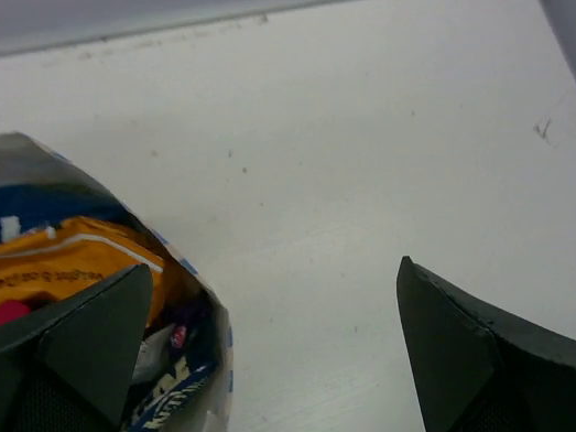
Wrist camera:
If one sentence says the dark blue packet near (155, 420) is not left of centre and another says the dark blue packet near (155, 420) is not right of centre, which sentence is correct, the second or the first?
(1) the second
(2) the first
(1)
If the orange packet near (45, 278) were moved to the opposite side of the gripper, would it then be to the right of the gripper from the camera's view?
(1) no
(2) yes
(2)
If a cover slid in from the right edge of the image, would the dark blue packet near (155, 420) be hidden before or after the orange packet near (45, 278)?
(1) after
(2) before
(2)
